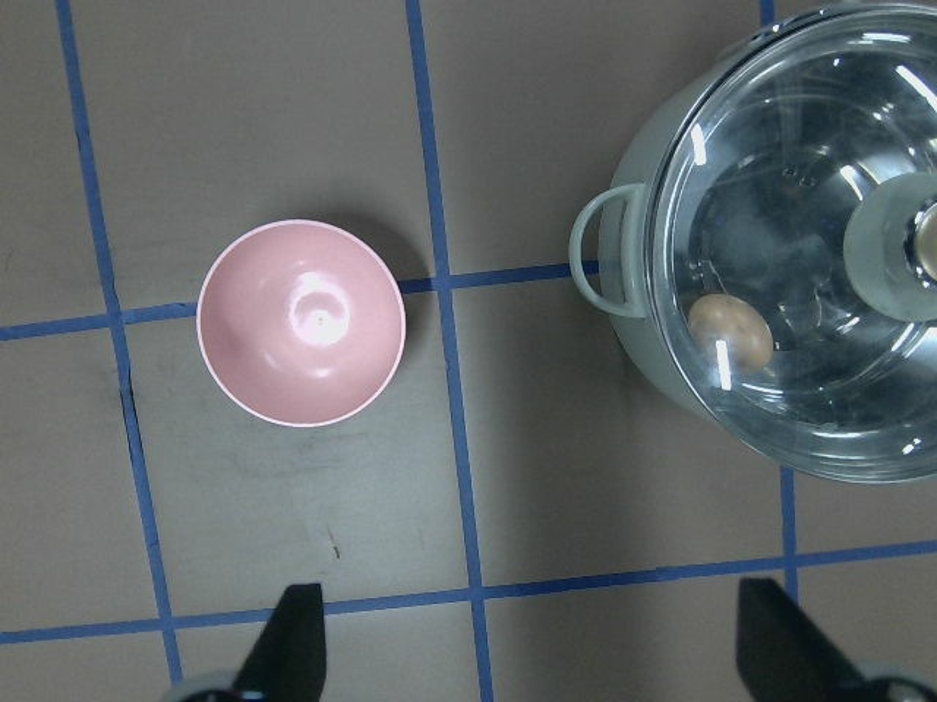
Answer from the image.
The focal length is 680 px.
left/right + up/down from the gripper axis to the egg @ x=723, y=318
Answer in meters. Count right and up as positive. [0.142, 0.052]
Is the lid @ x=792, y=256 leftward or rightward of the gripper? right
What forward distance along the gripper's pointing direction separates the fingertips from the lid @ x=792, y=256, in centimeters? 29.6
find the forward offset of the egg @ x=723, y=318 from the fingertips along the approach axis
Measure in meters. 0.262
